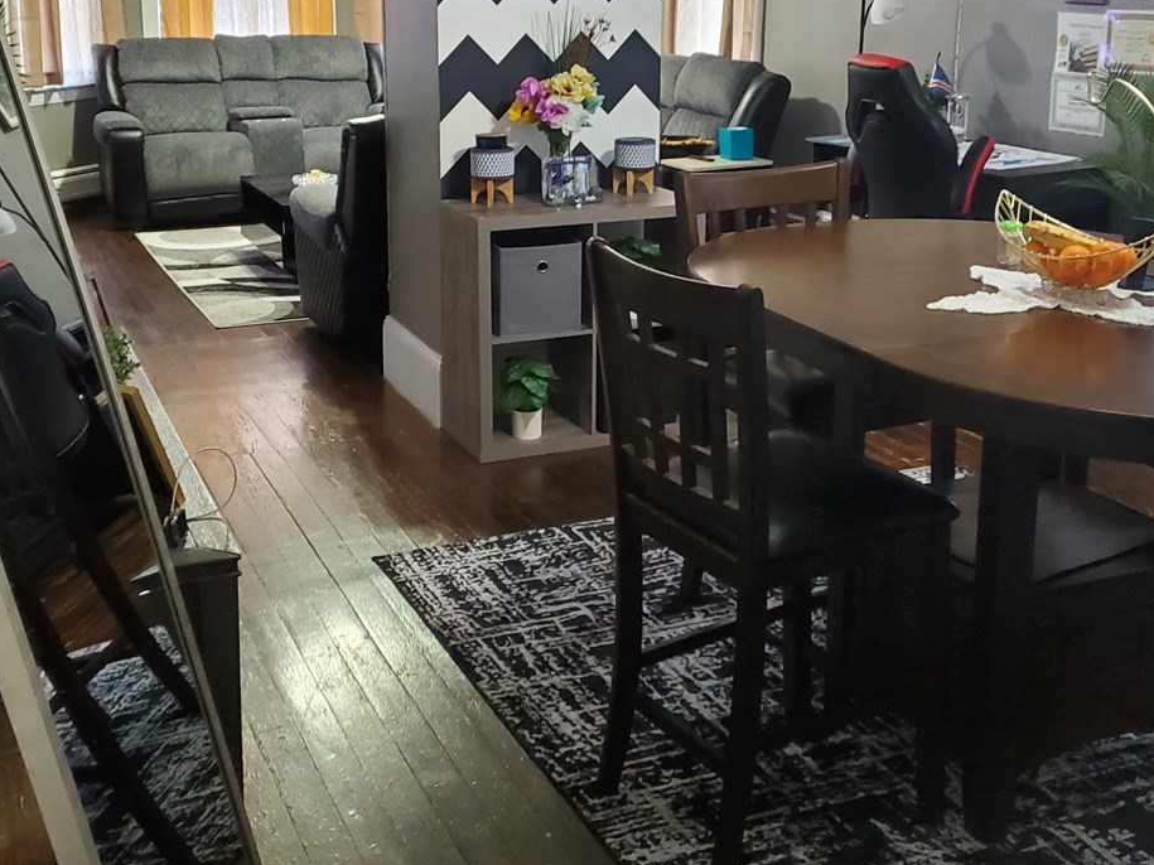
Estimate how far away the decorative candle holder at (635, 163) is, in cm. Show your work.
Edge pixels: (632, 137), (632, 196)
Physical size ≈ 19.2 cm
Size in the image = 196 − 137 = 59 px
Focal length ≈ 1450 px
Distance from the camera = focal length × physical size / size in the image = 1450 × 19.2 / 59 = 471.9 cm
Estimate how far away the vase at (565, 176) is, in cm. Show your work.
Edge pixels: (578, 145), (578, 207)
Physical size ≈ 19.5 cm
Size in the image = 207 − 145 = 62 px
Distance from the camera = focal length × physical size / size in the image = 1450 × 19.5 / 62 = 456.0 cm
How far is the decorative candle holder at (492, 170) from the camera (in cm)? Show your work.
Edge pixels: (492, 135), (493, 206)
Physical size ≈ 22.2 cm
Size in the image = √((493 − 492)² + (206 − 135)²) = 71 px
Distance from the camera = focal length × physical size / size in the image = 1450 × 22.2 / 71 = 453.4 cm
